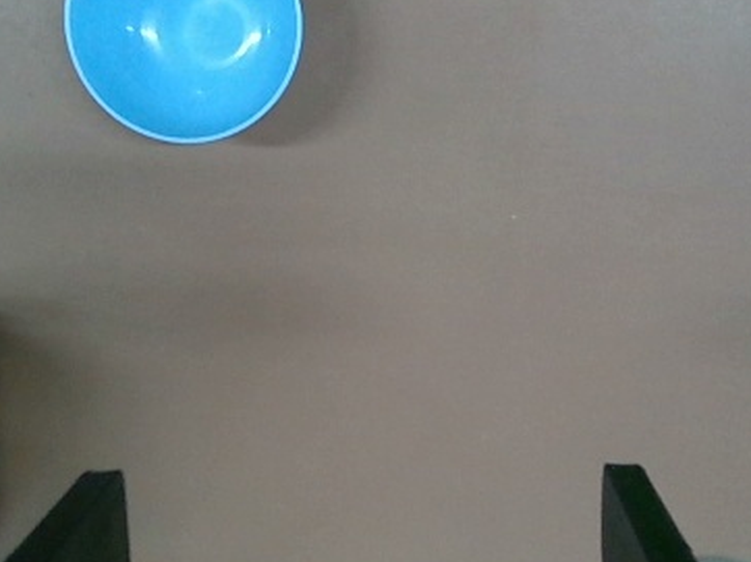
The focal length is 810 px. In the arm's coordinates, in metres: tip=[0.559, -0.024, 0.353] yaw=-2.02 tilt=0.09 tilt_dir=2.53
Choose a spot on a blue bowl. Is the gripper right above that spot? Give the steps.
Blue bowl: pixel (181, 21)
Where the gripper would land: (411, 177)
Gap right in the image ≈ -0.141 m
Gap up in the image ≈ 0.102 m
Image right, in the arm's axes = (cos(yaw), sin(yaw)) = (cos(-2.02), sin(-2.02)) = (-0.434, -0.901)
Image up, in the arm's axes = (-sin(yaw), cos(yaw)) = (0.901, -0.434)
Move = gap right * image right + gap up * image up = -0.141 * (-0.434, -0.901) + 0.102 * (0.901, -0.434) = (0.153, 0.083) m
Target = tip + move = (0.559, -0.024) + (0.153, 0.083) = (0.712, 0.059) m
Distance to move = sqrt(0.153^2 + 0.083^2) = 0.174 m
Lined up (within 0.02 m)? 0.174 >= 0.02, so no
